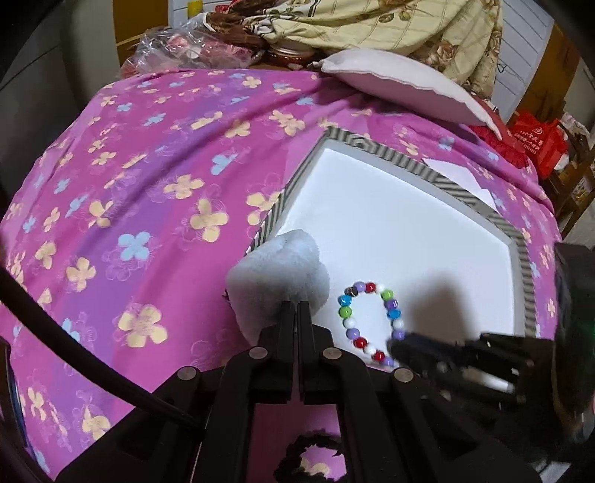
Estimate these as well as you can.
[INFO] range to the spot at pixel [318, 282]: 144 millimeters
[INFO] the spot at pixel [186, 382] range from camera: 60 millimeters
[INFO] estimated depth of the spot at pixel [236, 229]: 204 millimeters
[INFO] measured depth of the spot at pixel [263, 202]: 223 millimeters
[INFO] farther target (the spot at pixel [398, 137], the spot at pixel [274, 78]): The spot at pixel [274, 78]
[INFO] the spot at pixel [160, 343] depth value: 146 millimeters
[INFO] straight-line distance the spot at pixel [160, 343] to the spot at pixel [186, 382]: 116 millimeters
